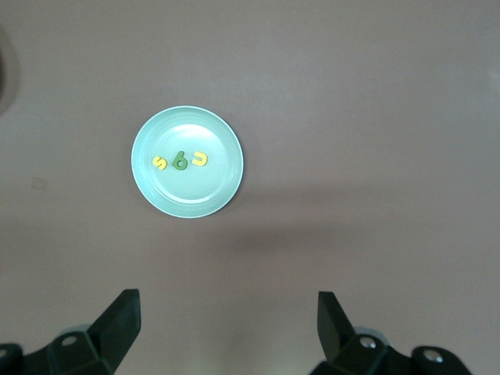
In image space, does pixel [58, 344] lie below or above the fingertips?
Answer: Pixel [58, 344] appears below the fingertips in the photo.
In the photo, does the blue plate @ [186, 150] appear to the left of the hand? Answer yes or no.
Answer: yes
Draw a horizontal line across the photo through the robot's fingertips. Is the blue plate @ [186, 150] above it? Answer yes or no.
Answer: Yes.
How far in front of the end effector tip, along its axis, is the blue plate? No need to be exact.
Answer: I'd say 399 mm.
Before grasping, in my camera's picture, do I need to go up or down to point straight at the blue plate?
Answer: Direction: up.
